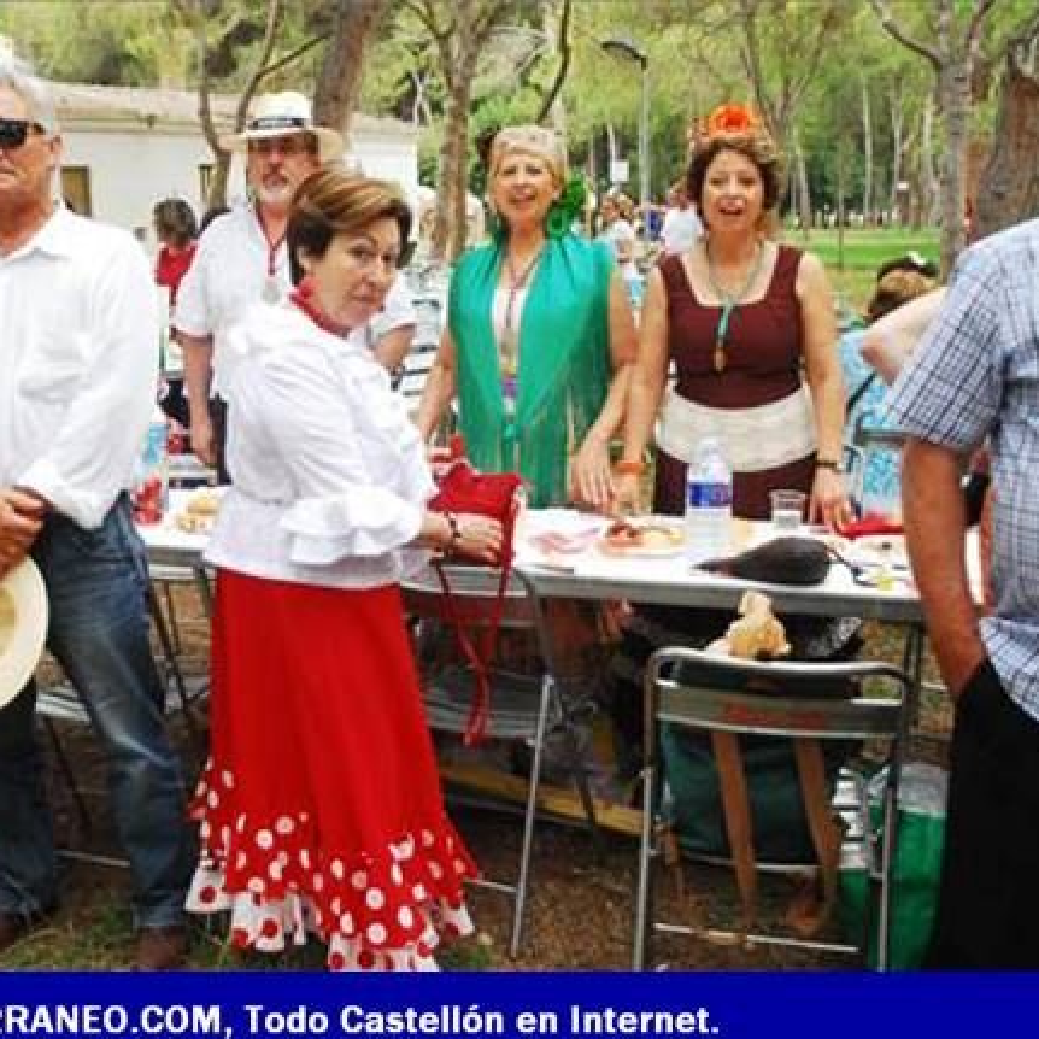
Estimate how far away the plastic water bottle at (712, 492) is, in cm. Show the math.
Edges: (709, 438), (709, 559)
Real size ~ 30.2 cm
Size in pixels = 559 - 438 = 121 px
Focal length ~ 1430 px
Depth = focal length * real size / size in pixels = 1430 * 30.2 / 121 = 356.9 cm
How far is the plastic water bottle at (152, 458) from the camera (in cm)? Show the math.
Edges: (159, 407), (145, 525)
Real size ~ 32.9 cm
Size in pixels = sqrt((159 - 145)**2 + (525 - 407)**2) = 119 px
Depth = focal length * real size / size in pixels = 1430 * 32.9 / 119 = 395.4 cm
